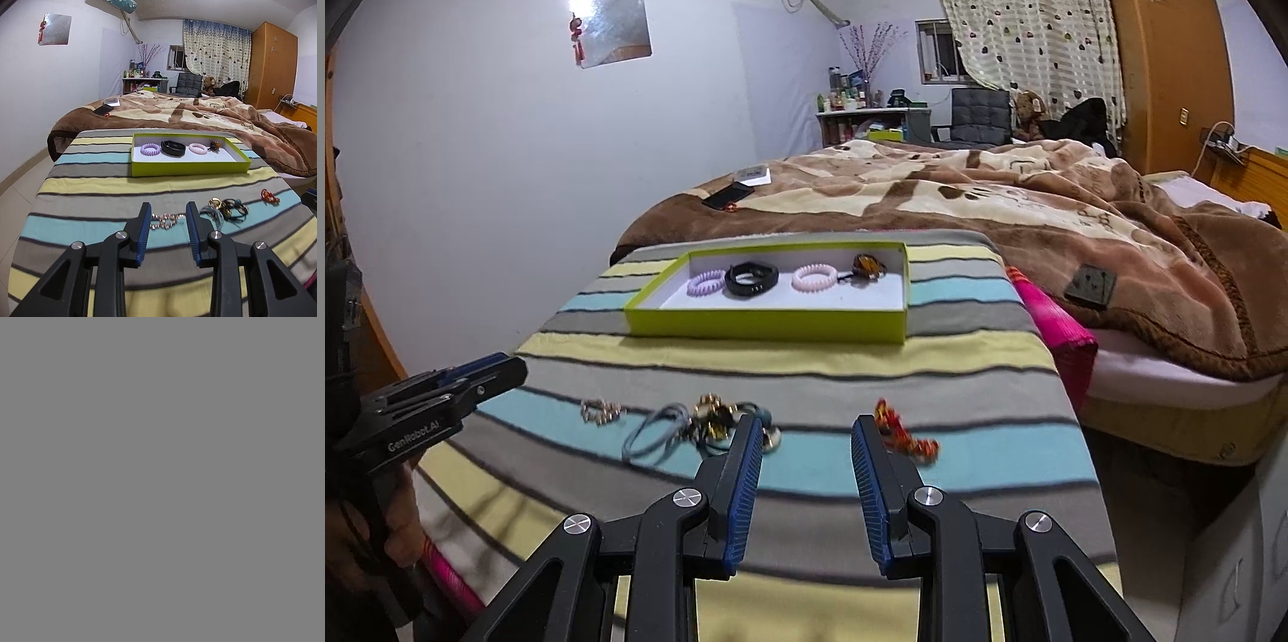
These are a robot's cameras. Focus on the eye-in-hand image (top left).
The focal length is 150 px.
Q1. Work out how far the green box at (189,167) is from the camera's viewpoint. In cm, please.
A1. The depth is 29.3 centimeters.

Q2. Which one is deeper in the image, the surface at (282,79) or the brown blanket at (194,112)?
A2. That would be the surface at (282,79).

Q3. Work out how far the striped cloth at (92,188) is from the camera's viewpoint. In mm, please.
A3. Approximately 252 millimeters.

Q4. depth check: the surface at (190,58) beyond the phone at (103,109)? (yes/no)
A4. Yes

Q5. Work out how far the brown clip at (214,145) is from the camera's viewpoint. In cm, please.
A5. Depth: 40.7 centimeters.

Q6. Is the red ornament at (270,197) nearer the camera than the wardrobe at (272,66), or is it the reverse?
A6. The red ornament is the nearer one.

